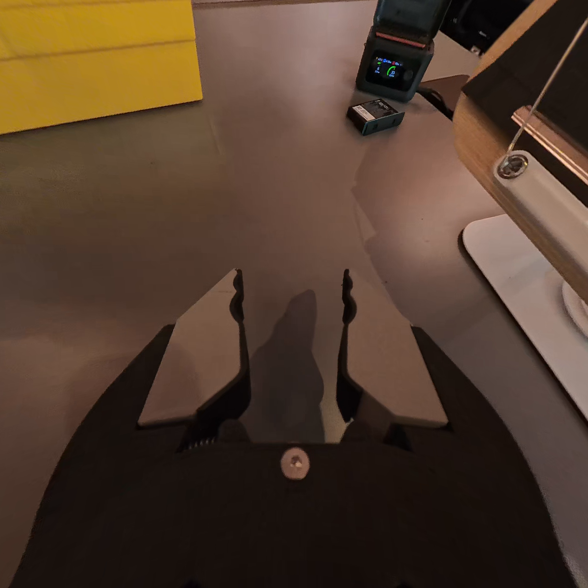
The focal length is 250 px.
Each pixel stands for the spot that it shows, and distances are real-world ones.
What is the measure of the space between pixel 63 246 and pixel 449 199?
13.29 inches

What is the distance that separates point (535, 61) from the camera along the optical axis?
0.425 ft

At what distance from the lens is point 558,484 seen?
148 millimetres

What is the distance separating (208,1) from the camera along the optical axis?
380 mm

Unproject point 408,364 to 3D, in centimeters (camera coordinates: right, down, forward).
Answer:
(3.5, 2.2, 7.6)

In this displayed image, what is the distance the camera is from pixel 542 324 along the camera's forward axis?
0.627 ft

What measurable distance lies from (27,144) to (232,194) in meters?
0.188

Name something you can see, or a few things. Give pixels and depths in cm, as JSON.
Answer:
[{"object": "table", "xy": [254, 190], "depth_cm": 22.5}]

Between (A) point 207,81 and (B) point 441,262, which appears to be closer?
(B) point 441,262

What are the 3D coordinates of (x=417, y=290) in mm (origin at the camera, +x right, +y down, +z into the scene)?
(99, -3, 197)

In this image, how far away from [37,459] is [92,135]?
0.264 metres

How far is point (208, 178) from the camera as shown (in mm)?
226

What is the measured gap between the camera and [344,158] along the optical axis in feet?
0.845

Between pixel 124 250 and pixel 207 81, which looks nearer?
pixel 124 250

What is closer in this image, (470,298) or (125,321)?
(125,321)

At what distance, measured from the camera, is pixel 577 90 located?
11.9cm

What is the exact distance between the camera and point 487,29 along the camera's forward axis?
4.598 feet

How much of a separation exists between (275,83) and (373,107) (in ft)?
0.410
